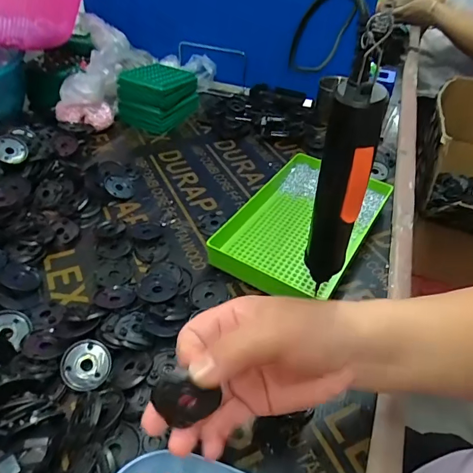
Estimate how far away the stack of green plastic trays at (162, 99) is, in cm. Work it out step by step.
Opposite edges: (118, 99), (198, 99)
True size ~ 14.6 cm
Size in pixels = 198 - 118 = 80 px
Focal length ~ 400 px
Depth = focal length * true size / size in pixels = 400 * 14.6 / 80 = 73.0 cm
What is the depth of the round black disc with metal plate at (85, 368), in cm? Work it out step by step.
Opposite edges: (85, 339), (85, 392)
True size ~ 4.8 cm
Size in pixels = 392 - 339 = 53 px
Depth = focal length * true size / size in pixels = 400 * 4.8 / 53 = 36.2 cm
